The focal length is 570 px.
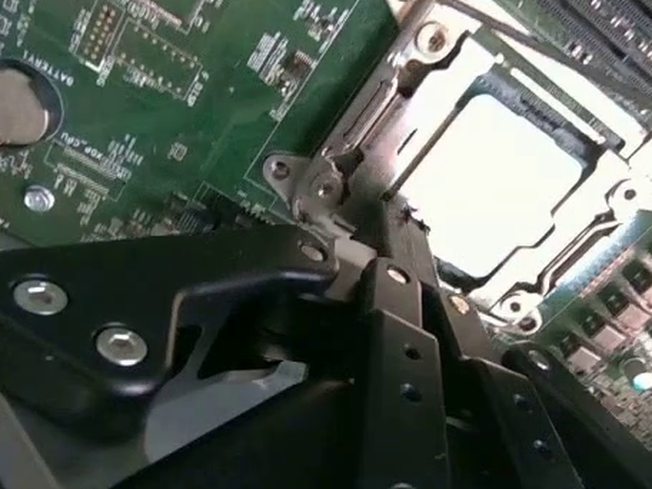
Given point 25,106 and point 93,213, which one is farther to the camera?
point 93,213

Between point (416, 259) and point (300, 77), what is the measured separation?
0.182 ft

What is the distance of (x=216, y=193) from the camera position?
0.165 meters

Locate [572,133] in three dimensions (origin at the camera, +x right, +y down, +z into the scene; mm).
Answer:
(66, -30, 149)

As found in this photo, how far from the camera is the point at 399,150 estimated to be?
149 mm

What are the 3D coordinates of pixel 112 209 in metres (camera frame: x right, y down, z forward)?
(-0.062, -0.010, 0.168)

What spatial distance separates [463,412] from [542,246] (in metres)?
0.083

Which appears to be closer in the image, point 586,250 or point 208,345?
point 208,345

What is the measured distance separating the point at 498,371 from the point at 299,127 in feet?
0.284

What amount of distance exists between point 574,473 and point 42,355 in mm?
73

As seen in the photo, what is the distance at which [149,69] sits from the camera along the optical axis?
148 mm

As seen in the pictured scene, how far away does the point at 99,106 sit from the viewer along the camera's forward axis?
0.503 ft

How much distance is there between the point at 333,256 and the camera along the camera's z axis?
11.7 centimetres

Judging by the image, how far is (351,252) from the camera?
0.129 meters

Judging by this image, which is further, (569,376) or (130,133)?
(130,133)

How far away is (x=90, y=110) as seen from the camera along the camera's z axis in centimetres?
15.4

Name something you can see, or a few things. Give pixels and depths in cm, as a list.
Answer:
- metal-framed socket [389,85]: 14.1 cm
- green motherboard [183,56]: 14.6 cm

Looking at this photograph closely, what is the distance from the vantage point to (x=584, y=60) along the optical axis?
0.142m
